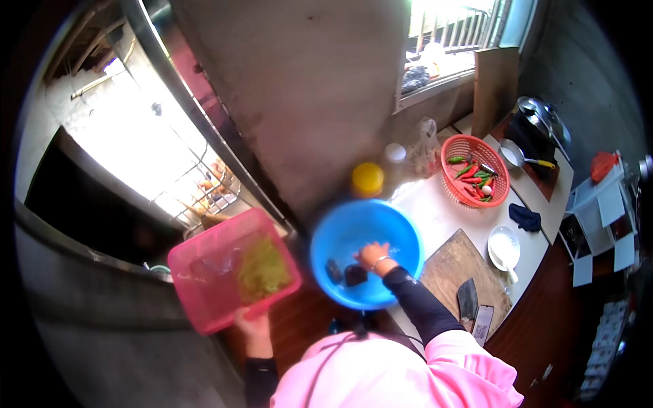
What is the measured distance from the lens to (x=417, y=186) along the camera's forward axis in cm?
75.4

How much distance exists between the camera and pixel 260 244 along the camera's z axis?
51.6 cm

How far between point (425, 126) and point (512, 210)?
1.766 ft

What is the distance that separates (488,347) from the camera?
0.97 metres

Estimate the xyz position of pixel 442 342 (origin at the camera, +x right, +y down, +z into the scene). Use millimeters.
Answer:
(162, 204, 240)

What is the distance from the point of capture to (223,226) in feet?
1.59

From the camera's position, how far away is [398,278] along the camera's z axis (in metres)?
0.43

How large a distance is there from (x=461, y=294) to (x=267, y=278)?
58.7cm

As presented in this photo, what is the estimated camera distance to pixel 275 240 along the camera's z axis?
52.0 cm

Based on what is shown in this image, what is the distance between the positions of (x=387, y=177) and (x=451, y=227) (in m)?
0.32

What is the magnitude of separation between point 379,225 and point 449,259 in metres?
0.27

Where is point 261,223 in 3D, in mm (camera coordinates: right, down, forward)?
(-195, 40, 522)

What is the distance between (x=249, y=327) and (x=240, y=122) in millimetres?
403

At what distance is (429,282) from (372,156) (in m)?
0.45

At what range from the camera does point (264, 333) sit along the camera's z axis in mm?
385

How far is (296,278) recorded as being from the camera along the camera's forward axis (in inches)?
18.78

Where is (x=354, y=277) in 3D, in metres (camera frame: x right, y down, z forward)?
(0.057, 0.219, 0.633)

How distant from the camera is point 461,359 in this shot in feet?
0.55
